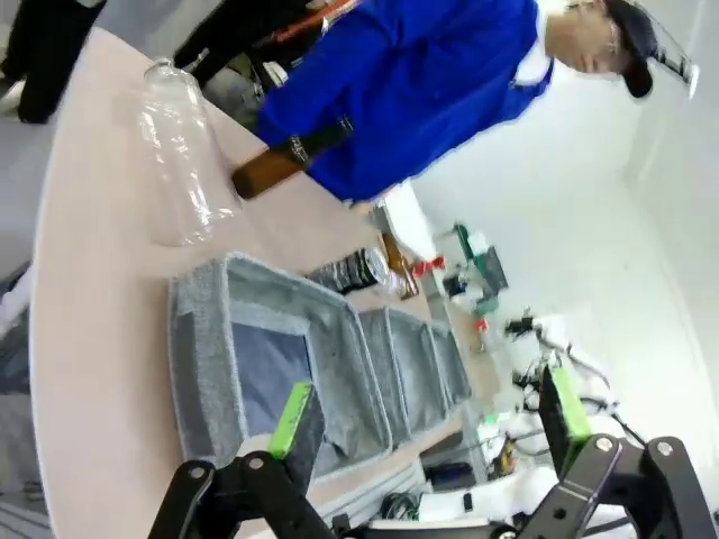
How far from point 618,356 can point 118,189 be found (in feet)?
12.208

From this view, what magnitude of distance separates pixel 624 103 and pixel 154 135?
3.548 metres

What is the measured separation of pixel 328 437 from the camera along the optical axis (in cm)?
52.0

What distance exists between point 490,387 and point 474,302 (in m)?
0.650

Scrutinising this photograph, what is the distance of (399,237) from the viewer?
4.488ft

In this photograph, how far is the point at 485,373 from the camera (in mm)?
2547

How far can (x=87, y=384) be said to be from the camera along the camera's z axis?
263 millimetres

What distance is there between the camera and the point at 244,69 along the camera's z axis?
1795 mm

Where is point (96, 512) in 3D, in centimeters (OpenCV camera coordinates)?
(-19.6, 17.6, 22.0)

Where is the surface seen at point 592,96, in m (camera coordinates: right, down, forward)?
(1.859, -1.436, 2.671)

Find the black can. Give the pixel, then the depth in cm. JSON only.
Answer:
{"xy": [354, 270], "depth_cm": 61.1}

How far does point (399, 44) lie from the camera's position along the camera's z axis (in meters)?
0.708

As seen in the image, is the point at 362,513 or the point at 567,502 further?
the point at 362,513

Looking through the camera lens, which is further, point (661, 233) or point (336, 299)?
point (661, 233)

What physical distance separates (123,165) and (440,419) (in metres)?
0.731

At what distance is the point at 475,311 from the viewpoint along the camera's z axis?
2.887 metres

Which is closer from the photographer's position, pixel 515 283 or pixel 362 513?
pixel 362 513

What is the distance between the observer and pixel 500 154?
3260mm
